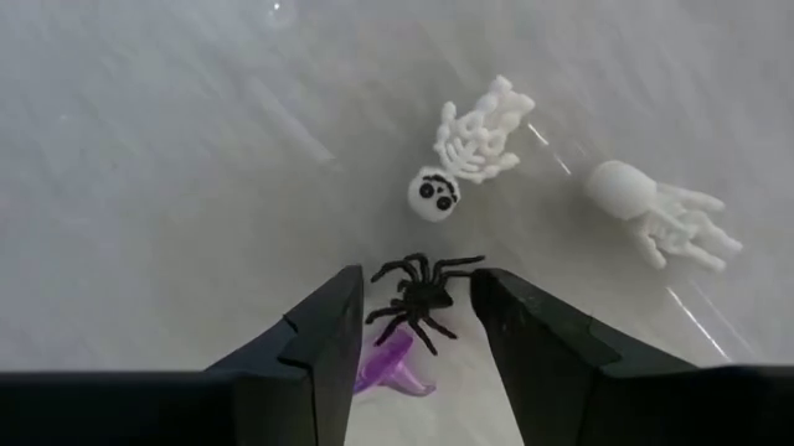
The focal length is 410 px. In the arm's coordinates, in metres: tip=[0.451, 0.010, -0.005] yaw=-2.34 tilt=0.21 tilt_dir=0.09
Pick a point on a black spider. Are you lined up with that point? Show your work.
Black spider: at (426, 296)
Where the gripper would land: (435, 291)
Offset right in the picture ≈ -0.003 m
Offset up in the picture ≈ 0.000 m
Picture right, in the arm's axes = (cos(yaw), sin(yaw)) = (cos(-2.34), sin(-2.34)) = (-0.696, -0.718)
Picture up, in the arm's axes = (-sin(yaw), cos(yaw)) = (0.718, -0.696)
Move = offset right × picture right + offset up × picture up = -0.003 × (-0.696, -0.718) + 0.000 × (0.718, -0.696) = (0.002, 0.002) m
Goal = tip + move = (0.451, 0.010) + (0.002, 0.002) = (0.453, 0.012) m
Length of the move = √(0.002² + 0.002²) = 0.003 m
Lined up (within 0.02 m)? 0.003 < 0.02, so yes
